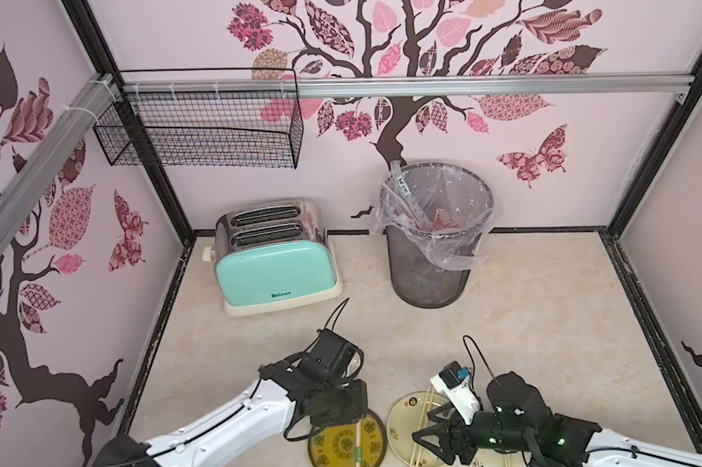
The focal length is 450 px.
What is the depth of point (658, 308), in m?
1.132
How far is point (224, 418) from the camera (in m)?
0.514
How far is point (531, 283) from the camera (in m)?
1.129
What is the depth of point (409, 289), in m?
1.031
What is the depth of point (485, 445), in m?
0.696
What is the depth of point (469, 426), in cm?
70.8
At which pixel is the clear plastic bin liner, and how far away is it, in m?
(449, 208), 1.059 m
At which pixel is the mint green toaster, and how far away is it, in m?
(272, 256), 0.942 m
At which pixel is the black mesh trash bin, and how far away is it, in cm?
(436, 216), 109.6 cm
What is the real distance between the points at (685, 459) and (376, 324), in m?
0.662
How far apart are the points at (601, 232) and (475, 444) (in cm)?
82.5
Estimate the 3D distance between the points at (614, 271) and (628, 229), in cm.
16.5
